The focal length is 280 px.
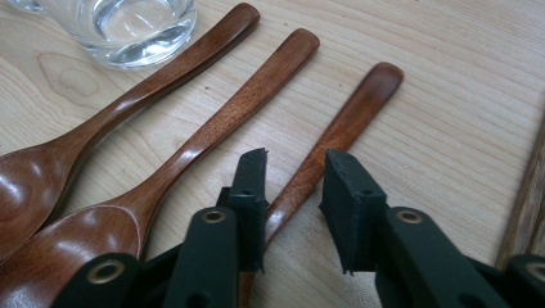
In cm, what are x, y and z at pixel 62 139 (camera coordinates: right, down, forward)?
(-8.7, -0.6, 11.5)

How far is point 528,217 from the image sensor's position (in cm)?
10.6

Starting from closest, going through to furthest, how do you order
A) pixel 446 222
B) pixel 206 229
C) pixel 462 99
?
pixel 206 229 → pixel 446 222 → pixel 462 99

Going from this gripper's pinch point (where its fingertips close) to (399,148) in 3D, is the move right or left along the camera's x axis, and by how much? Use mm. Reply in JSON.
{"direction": "right", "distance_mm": 48}

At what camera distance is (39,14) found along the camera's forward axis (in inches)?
6.37

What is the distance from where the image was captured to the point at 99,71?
5.69 inches

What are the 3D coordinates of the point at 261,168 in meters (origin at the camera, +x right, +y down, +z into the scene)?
(-0.003, 0.004, 0.087)

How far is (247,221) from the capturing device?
0.242 ft

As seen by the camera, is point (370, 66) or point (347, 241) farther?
point (370, 66)

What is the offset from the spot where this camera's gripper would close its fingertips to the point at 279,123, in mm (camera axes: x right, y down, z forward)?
(-5, -23, 18)

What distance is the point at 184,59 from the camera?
5.43 inches

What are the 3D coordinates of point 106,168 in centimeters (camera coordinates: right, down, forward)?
(-7.4, 0.6, 12.4)

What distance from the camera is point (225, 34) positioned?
0.144 meters

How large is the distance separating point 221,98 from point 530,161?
0.141 m

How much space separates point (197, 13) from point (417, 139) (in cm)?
13.5

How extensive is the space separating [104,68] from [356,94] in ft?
0.425

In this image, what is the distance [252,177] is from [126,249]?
2.26 inches

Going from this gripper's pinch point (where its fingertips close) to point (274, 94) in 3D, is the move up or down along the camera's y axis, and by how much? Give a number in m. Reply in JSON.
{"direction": "up", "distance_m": 0.037}

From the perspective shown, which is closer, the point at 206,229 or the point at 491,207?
the point at 206,229

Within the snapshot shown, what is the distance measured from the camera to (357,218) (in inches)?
2.83

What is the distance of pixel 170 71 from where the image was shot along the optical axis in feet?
0.441

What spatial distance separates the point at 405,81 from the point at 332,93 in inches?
1.47

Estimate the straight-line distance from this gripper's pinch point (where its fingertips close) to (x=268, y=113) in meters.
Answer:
0.036

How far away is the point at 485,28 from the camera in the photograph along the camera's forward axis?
5.90 inches

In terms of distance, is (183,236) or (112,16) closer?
(183,236)

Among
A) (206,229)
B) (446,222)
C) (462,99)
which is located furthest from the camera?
(462,99)
